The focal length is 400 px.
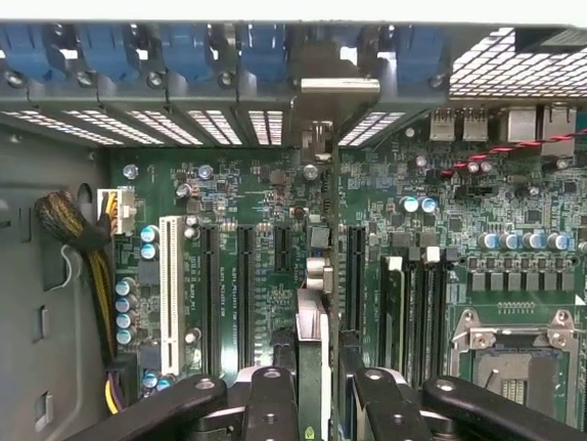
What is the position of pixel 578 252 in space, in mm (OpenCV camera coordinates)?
(164, 18, 232)

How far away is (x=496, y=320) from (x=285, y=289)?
123 mm

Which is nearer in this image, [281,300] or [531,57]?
[531,57]

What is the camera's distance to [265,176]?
0.223 metres

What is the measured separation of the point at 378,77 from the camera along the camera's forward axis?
11.6 cm

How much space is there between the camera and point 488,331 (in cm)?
22.8

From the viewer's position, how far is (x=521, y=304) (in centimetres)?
23.2

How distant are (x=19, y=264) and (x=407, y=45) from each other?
0.516 feet

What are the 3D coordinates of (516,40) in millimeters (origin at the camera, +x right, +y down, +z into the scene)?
(56, -45, 100)

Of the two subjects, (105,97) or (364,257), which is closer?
(105,97)

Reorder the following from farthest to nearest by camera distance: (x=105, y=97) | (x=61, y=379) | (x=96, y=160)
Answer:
(x=96, y=160)
(x=61, y=379)
(x=105, y=97)

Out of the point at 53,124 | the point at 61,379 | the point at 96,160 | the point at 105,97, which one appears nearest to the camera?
the point at 105,97

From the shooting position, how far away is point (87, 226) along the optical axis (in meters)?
0.161

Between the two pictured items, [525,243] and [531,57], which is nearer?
[531,57]

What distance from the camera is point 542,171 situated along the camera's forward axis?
0.229 meters

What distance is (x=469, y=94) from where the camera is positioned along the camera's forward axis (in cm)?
18.3

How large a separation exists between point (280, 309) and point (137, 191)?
10.3 cm

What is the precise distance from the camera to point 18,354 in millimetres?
154

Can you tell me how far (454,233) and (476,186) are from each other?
0.095ft

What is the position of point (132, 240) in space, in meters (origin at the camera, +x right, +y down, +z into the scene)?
(-0.090, 0.011, 0.223)

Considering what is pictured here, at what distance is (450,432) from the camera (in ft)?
0.311

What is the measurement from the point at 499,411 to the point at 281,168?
0.162 m

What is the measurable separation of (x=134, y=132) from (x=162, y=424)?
12.6 centimetres
